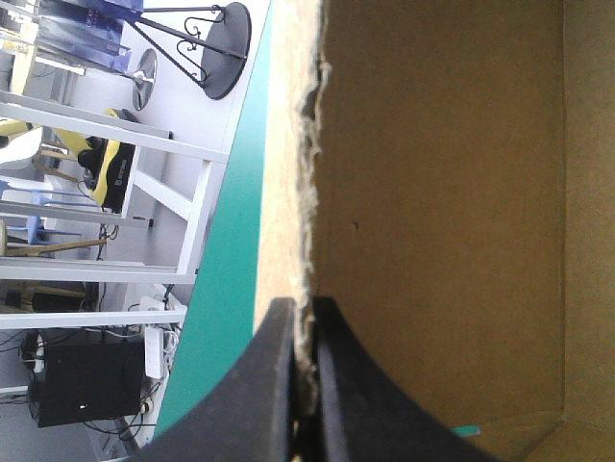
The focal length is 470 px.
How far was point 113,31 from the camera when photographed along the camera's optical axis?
2.075 m

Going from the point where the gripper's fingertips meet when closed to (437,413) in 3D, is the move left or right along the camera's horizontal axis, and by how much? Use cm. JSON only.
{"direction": "right", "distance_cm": 5.1}

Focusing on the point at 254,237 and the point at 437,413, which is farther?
the point at 254,237

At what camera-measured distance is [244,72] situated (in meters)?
2.183

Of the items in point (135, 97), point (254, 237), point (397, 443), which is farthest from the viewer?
point (135, 97)

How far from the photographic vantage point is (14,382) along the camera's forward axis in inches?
102.24

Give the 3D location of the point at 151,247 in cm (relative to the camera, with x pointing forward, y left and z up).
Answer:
(289.8, 92.9, -24.5)

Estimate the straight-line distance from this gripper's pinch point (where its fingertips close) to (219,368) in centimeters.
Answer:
44.2

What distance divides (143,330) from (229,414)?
2.512m

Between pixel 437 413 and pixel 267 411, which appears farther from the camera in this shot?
pixel 437 413

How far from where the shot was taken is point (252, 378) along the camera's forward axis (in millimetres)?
80

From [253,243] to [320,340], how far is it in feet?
1.369

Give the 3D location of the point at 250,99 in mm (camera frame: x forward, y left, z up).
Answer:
(552, 63, 125)

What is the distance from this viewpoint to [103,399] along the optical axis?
2.214 m

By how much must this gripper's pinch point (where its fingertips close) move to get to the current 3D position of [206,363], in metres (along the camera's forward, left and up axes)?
(0.430, 0.115, -0.148)

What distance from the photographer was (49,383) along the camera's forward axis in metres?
2.073

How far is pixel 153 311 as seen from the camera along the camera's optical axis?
6.991ft

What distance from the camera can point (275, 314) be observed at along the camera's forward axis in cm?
10.5

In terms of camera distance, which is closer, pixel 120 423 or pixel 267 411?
pixel 267 411

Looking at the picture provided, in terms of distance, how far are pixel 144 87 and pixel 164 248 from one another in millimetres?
1141

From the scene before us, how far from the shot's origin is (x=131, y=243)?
3.165 metres

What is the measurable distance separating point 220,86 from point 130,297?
52.57 inches

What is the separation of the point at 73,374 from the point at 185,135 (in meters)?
1.280

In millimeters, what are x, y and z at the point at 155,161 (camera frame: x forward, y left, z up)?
(2724, 851, 265)

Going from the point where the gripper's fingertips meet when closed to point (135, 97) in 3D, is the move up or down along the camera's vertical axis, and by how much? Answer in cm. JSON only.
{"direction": "up", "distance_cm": 78.8}

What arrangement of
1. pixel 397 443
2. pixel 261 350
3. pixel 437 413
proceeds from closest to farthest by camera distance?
pixel 397 443 < pixel 261 350 < pixel 437 413

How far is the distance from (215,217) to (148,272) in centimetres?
163.1
